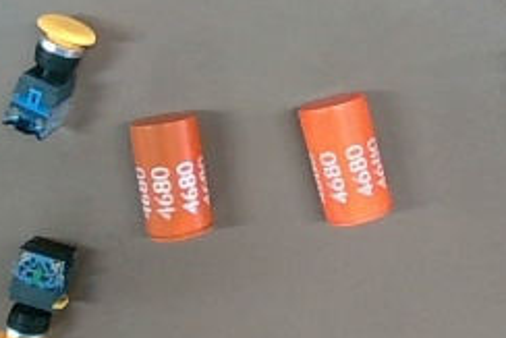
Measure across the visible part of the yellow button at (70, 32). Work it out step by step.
Actual size ≈ 3.4 cm
Endpoints: (41, 25), (93, 38)
Size in the image = √((93 − 41)² + (38 − 25)²) = 54 px
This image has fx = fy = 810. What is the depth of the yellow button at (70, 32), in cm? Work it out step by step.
Distance = focal length × actual size / size in the image = 810 × 3.4 / 54 = 51.0 cm
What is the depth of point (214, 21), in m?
0.554
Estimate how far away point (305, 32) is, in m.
0.552
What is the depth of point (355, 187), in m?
0.521
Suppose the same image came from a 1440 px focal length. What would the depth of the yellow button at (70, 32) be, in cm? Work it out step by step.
Distance = focal length × actual size / size in the image = 1440 × 3.4 / 54 = 90.7 cm
